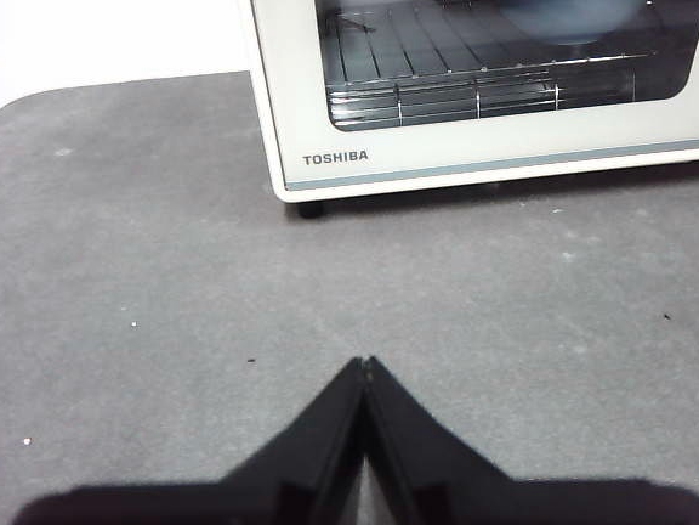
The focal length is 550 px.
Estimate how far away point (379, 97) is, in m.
0.330
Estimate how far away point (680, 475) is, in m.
0.214
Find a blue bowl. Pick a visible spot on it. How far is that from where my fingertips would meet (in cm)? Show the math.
Where the fingertips would meet: at (363, 374), depth ~ 13.3 cm
Blue bowl: at (567, 3), depth ~ 31.1 cm
Forward = object depth - fingertip depth = 31.1 - 13.3 = 17.8 cm
Right of the fingertips ~ 11.5 cm
Down from the fingertips ~ -17.3 cm
Distance = sqrt(forward**2 + right**2 + down**2) = sqrt(17.8**2 + 11.5**2 + (-17.3)**2) = 27.4 cm
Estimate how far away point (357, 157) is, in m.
0.349
